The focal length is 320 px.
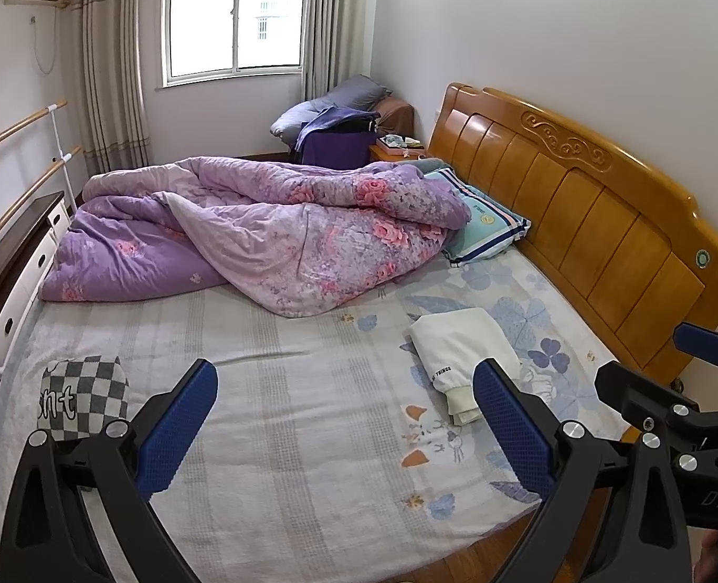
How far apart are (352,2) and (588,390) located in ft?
10.82

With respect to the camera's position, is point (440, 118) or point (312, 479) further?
point (440, 118)

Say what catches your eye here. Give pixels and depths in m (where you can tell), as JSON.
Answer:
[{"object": "sweatshirt", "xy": [466, 353], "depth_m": 0.773}, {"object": "black-and-white checkered garment", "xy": [83, 395], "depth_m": 0.494}, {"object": "dresser", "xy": [25, 269]}, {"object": "striped pillow", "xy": [487, 222], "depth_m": 1.185}, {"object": "bed", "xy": [293, 406], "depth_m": 0.695}, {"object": "wooden headboard", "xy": [581, 217], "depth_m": 0.916}]

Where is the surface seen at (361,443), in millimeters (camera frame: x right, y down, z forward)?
(9, 330, 643)

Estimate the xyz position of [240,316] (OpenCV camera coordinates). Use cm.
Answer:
(-33.8, 7.5, 87.5)

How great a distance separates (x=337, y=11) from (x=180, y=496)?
131.31 inches

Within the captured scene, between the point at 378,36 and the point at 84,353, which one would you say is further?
the point at 378,36

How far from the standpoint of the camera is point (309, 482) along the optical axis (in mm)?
566

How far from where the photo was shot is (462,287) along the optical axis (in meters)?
1.05

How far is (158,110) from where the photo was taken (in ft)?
7.36

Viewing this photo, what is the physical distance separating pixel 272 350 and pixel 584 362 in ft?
3.06

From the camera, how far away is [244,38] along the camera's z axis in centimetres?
215.8

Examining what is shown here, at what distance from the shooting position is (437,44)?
1.59 meters

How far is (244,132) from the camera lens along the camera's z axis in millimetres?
2719

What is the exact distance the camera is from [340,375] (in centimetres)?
77.3

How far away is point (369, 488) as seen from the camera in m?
0.57

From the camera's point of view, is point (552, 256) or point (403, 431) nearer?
point (403, 431)

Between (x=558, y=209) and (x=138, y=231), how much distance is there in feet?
5.11
